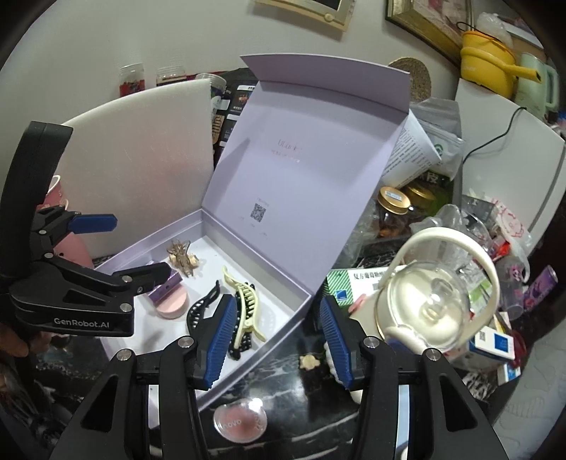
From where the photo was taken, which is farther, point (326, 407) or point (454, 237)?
point (326, 407)

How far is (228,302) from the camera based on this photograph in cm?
10.9

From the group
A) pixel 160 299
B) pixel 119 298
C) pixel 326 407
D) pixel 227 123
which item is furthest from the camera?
pixel 227 123

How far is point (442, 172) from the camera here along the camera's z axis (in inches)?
11.58

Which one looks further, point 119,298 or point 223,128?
point 223,128

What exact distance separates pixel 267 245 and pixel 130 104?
0.252 metres

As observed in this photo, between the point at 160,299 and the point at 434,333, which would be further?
the point at 160,299

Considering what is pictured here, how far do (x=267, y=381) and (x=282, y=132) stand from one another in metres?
0.298

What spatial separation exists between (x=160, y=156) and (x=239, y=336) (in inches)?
9.79

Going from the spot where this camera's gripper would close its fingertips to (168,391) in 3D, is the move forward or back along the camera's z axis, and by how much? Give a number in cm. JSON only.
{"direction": "back", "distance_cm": 7.9}

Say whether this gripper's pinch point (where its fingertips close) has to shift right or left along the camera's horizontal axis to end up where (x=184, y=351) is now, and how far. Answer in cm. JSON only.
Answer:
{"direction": "left", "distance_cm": 3.7}

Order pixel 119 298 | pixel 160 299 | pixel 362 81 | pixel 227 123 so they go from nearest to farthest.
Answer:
pixel 119 298 < pixel 362 81 < pixel 160 299 < pixel 227 123

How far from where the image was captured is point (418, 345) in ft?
0.335

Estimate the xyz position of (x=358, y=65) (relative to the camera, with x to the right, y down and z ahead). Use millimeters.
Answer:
(76, -166, 145)

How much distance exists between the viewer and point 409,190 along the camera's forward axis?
32.0 cm

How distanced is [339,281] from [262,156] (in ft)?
0.587

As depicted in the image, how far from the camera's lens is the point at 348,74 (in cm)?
16.6

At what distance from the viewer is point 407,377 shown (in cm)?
6.2

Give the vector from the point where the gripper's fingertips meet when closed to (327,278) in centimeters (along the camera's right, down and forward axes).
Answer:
(5.1, 0.3, 9.7)

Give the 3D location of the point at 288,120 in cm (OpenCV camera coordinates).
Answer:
(1.2, -15.1, 24.2)

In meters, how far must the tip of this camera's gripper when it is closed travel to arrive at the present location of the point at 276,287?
0.151

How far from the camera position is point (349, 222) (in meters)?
0.209

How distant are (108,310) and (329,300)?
0.386 ft

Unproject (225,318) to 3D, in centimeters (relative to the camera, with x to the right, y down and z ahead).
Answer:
(-2.5, 3.7, 9.9)

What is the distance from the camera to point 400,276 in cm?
14.7

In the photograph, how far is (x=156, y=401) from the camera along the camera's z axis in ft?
0.549
